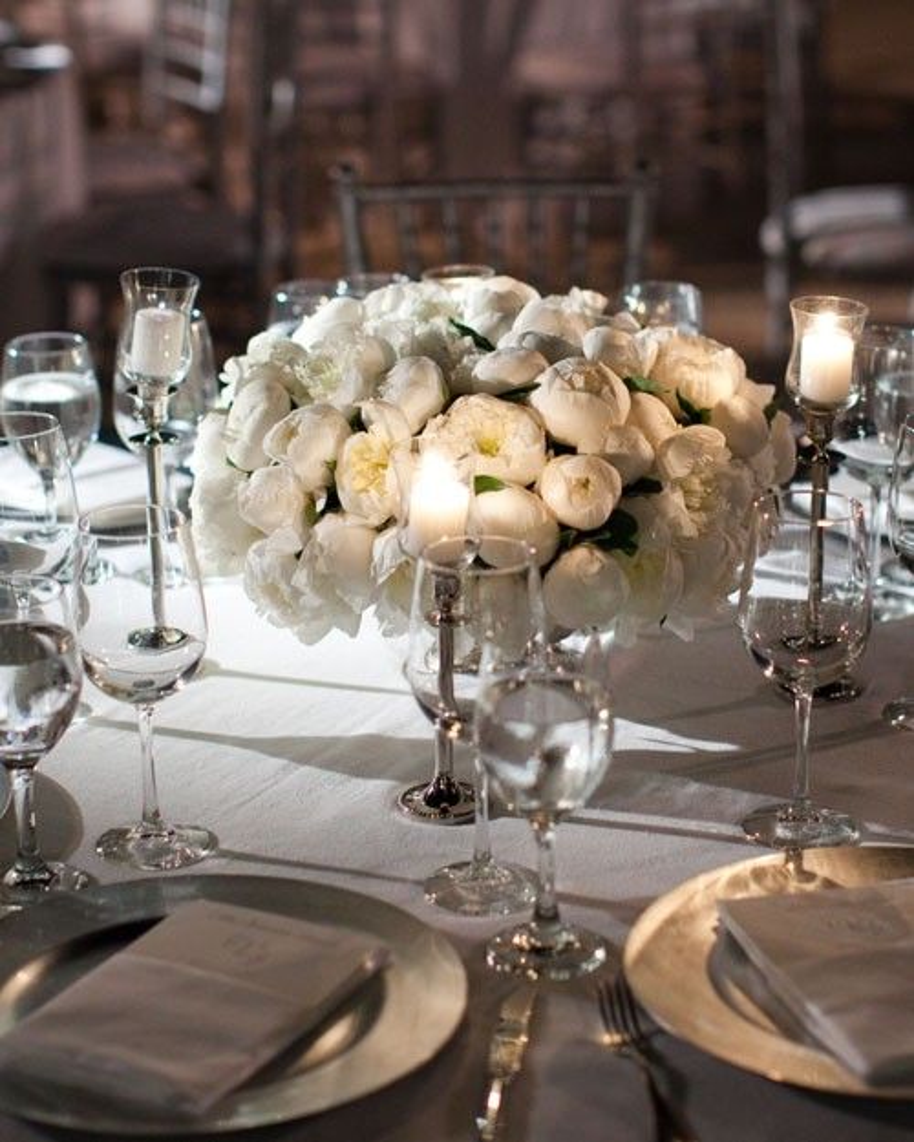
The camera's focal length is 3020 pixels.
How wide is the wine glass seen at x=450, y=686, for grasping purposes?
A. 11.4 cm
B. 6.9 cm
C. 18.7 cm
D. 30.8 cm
B
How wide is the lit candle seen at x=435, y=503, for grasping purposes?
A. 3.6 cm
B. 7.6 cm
A
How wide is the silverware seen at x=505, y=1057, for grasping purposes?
1.8 cm
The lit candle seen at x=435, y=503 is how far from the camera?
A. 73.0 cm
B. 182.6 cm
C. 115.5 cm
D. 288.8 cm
B
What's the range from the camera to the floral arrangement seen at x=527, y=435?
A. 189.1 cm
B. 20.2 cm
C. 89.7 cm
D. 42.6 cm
A
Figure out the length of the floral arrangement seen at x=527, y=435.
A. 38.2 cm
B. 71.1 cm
A
